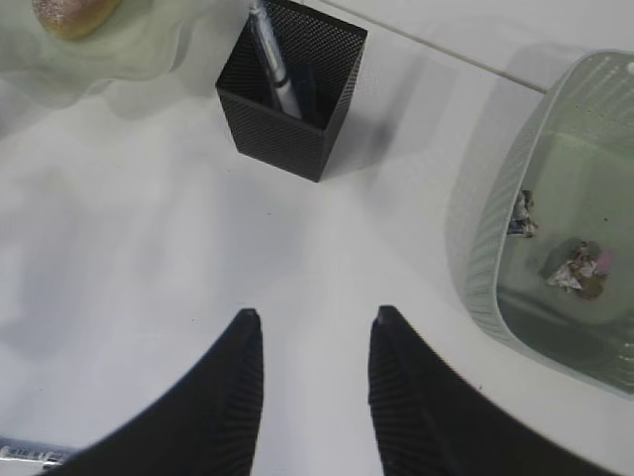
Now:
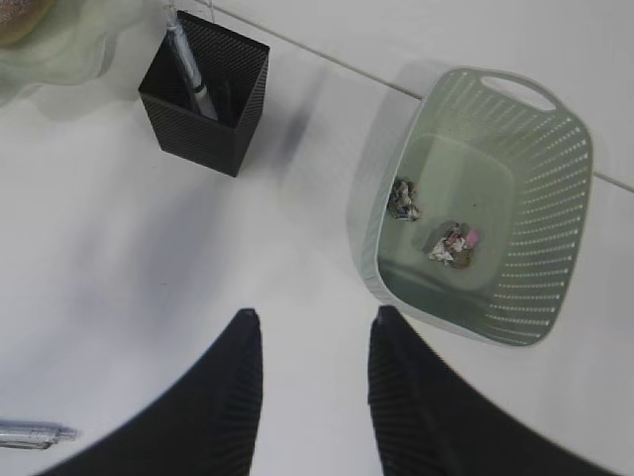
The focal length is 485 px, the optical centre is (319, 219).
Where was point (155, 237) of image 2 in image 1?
[228, 249]
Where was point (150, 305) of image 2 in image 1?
[222, 327]
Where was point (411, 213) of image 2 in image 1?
[528, 229]
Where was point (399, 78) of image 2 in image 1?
[512, 66]
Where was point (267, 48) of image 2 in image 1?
[365, 32]
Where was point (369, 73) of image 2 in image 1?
[475, 61]
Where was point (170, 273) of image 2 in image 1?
[245, 290]
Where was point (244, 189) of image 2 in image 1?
[327, 197]
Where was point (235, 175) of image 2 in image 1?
[317, 180]
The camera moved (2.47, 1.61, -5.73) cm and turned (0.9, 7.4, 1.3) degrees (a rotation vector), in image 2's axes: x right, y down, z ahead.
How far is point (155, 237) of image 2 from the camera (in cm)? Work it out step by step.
Match in image 1: (228, 249)
Lens distortion: small
Without the rotation = (228, 249) rotated by (-0.9, -7.4, -1.3) degrees = (162, 261)
Parallax in y = 261 − 237 = 24 px
Pixels from centre = 261 − 219 = 42 px
Depth = (focal length × move down − pixels from centre × move ahead) / parallax = (485 × 1.61 − 42 × (-5.73)) / 24 = (780.85 − (-240.66)) / 24 = 1021.51 / 24 = 42.6 cm
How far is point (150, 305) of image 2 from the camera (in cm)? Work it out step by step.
Match in image 1: (222, 327)
Lens distortion: small
Without the rotation = (222, 327) rotated by (-0.9, -7.4, -1.3) degrees = (157, 342)
Parallax in y = 342 − 305 = 37 px
Pixels from centre = 342 − 219 = 123 px
Depth = (focal length × move down − pixels from centre × move ahead) / parallax = (485 × 1.61 − 123 × (-5.73)) / 37 = (780.85 − (-704.79)) / 37 = 1485.64 / 37 = 40.2 cm
